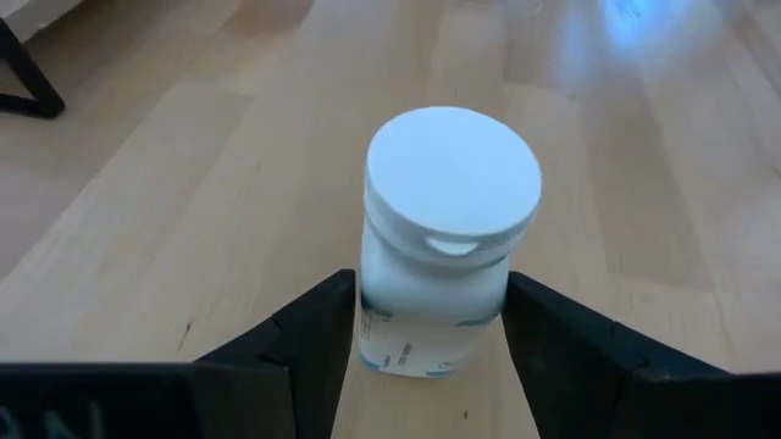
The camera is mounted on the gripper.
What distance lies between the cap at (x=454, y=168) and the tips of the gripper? around 1.6 in
